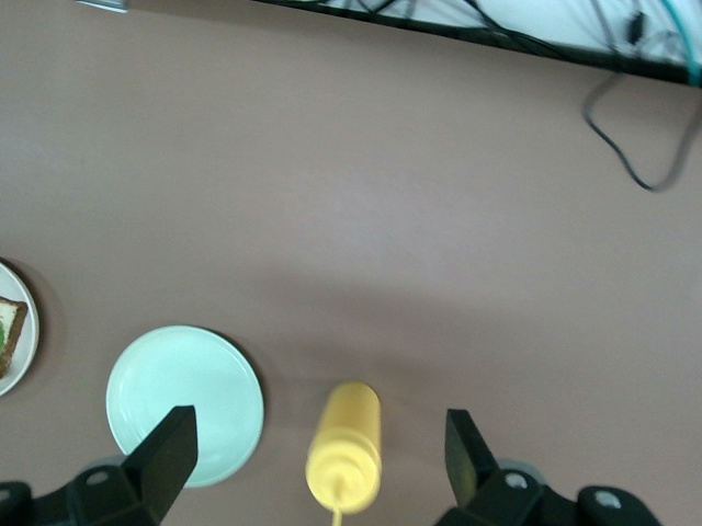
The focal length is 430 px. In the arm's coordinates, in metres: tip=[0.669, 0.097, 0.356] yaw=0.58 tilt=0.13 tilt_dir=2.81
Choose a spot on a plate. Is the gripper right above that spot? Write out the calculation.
Plate: pixel (173, 366)
Spot straight below the gripper: (366, 310)
Gap right in the picture: about -0.242 m
Gap up in the picture: about -0.069 m
Picture right, in the arm's axes = (cos(yaw), sin(yaw)) = (cos(0.58), sin(0.58)) = (0.836, 0.548)
Picture up, in the arm's axes = (-sin(yaw), cos(yaw)) = (-0.548, 0.836)
Move = gap right * picture right + gap up * picture up = -0.242 * (0.836, 0.548) + (-0.069) * (-0.548, 0.836) = (-0.164, -0.190) m
Target = tip + move = (0.669, 0.097) + (-0.164, -0.190) = (0.505, -0.093) m
Distance to move = sqrt((-0.164)^2 + (-0.190)^2) = 0.251 m
Lined up (within 0.02 m)? 0.251 >= 0.02, so no
